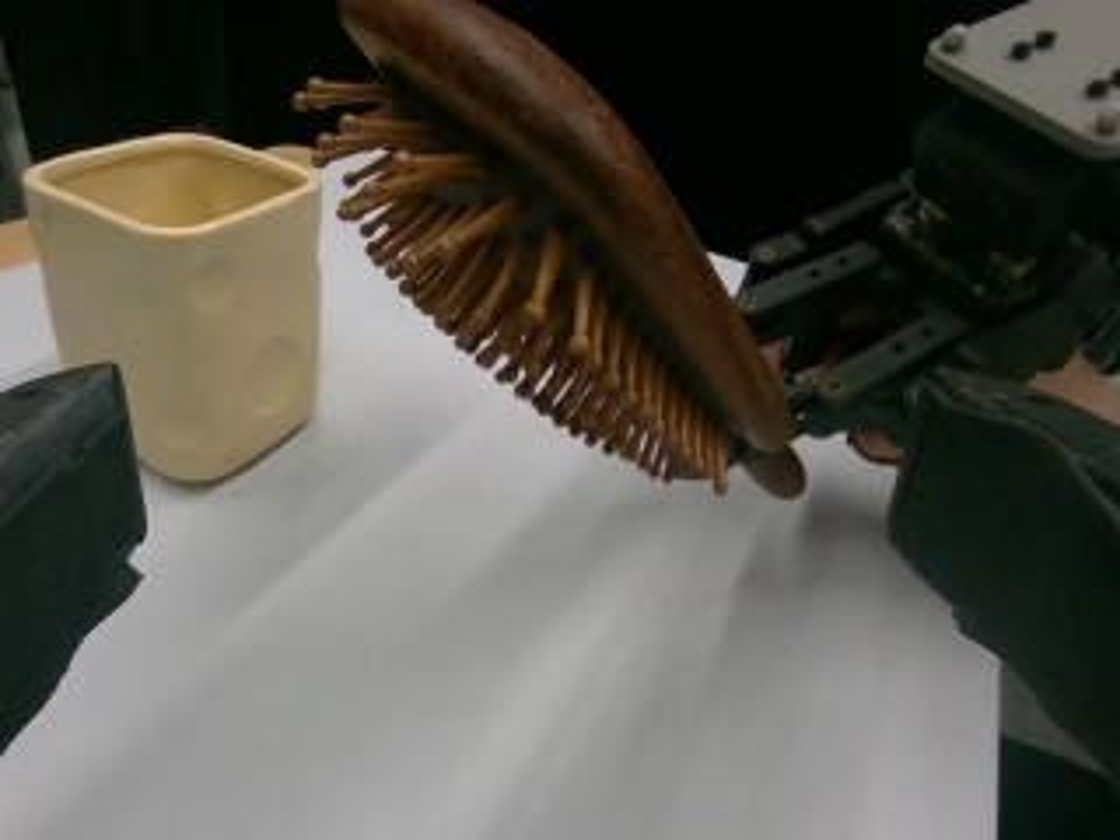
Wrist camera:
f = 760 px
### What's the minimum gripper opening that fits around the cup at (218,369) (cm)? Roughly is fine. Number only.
10

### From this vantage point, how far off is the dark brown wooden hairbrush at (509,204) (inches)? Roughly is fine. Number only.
6

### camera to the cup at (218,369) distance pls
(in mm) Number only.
265

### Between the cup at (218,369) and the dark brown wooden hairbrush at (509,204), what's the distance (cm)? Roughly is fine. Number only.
14

